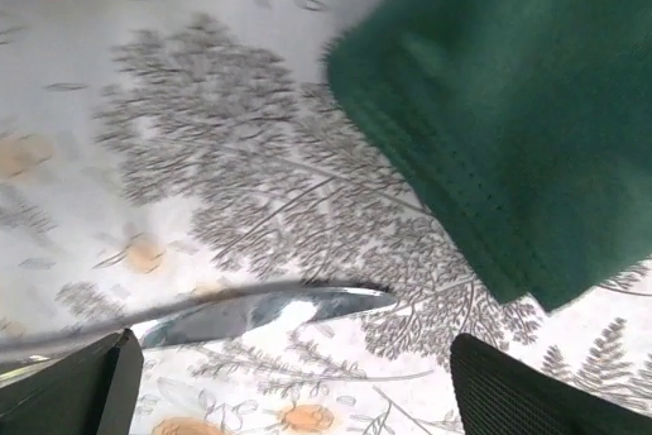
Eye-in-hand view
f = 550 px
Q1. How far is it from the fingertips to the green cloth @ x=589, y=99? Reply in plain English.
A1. Approximately 9.0 centimetres.

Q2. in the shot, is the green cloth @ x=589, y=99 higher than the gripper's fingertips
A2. Yes.

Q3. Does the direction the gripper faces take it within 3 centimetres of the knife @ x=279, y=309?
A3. Yes

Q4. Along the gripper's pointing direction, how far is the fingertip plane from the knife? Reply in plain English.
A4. Close to 2.3 centimetres.

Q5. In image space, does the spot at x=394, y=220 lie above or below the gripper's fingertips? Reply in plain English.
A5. The spot at x=394, y=220 appears above the gripper's fingertips in the picture.

